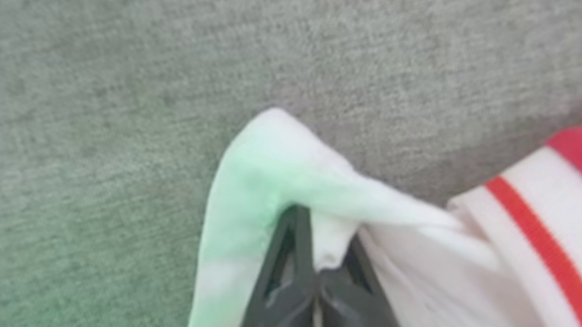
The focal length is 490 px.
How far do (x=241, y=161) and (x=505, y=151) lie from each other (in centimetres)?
5.3

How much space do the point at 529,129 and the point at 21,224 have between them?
10.1 centimetres

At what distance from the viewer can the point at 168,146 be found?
94mm

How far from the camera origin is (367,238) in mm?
94

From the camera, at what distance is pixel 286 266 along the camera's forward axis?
0.285 feet

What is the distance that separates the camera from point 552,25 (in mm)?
95

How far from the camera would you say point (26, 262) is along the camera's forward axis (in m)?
0.095

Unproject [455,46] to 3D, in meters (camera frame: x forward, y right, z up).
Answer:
(0.095, 0.033, 0.023)

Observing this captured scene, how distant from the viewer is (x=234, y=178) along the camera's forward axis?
0.092 meters

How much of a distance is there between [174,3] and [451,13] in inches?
2.13

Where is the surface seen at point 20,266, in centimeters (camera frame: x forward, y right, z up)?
(9.5, -5.2, -2.0)

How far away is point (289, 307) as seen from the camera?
7.4cm

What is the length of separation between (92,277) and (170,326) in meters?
0.018

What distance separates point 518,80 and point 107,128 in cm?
8.1

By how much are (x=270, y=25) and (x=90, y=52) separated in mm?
34

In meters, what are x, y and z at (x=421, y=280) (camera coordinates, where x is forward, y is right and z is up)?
(0.095, 0.025, -0.023)

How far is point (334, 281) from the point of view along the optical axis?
8.1 cm

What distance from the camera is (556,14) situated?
3.73 inches
